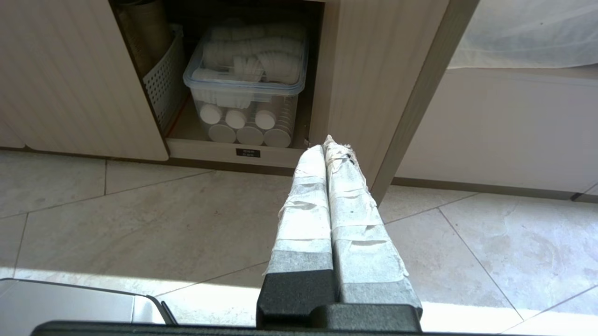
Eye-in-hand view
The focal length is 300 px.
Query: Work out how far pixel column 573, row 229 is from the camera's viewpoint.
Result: 885 mm.
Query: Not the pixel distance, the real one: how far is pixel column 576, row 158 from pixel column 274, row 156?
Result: 828 mm.
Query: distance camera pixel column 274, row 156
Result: 869 mm.
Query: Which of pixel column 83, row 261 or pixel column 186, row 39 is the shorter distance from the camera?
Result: Pixel column 83, row 261.
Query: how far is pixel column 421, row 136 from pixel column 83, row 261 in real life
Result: 907 mm.
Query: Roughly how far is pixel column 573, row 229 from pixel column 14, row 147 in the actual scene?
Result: 1687 mm.
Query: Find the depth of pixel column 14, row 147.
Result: 875 mm.
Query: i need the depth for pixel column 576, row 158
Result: 801 mm.
